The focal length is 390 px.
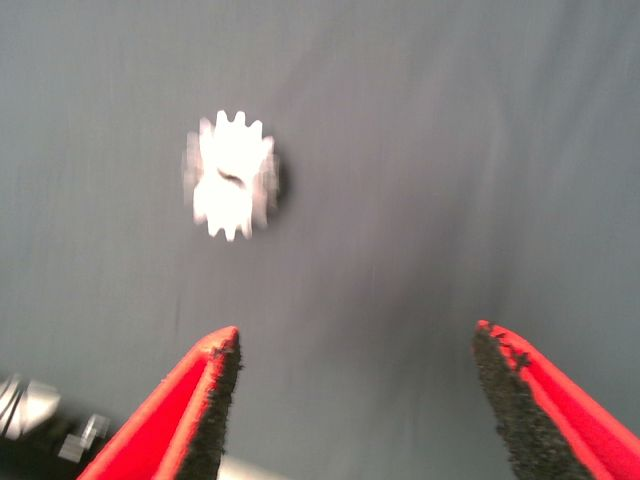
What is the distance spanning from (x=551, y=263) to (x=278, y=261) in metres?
0.161

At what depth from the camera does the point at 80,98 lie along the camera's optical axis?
0.221m

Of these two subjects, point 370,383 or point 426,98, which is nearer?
point 426,98

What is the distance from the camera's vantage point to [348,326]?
24.0 centimetres

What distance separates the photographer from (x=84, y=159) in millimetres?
229

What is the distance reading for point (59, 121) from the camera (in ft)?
0.737

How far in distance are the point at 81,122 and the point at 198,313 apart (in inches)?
5.27

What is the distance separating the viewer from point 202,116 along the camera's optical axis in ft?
0.722

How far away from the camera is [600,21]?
0.203 m

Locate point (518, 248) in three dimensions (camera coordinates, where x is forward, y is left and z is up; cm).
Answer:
(22.2, -11.2, -0.8)

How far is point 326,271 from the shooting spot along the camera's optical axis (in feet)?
0.766

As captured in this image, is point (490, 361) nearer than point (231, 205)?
Yes

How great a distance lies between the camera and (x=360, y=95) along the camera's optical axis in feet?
0.702

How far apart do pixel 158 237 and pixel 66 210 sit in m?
0.060

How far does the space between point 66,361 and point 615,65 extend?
0.376 meters

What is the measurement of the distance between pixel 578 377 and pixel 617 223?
0.097 m

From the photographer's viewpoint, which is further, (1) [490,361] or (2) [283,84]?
(2) [283,84]

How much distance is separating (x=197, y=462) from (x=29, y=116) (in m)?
0.249

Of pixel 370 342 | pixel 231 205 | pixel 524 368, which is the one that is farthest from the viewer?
pixel 370 342

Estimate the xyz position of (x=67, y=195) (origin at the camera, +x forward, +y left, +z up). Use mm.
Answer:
(233, 159, 24)

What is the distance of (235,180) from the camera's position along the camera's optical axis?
0.672 feet

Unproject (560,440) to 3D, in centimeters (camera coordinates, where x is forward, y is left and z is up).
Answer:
(6.4, -4.0, -3.5)

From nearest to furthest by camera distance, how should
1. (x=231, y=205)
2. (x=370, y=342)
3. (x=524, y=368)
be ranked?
(x=524, y=368)
(x=231, y=205)
(x=370, y=342)
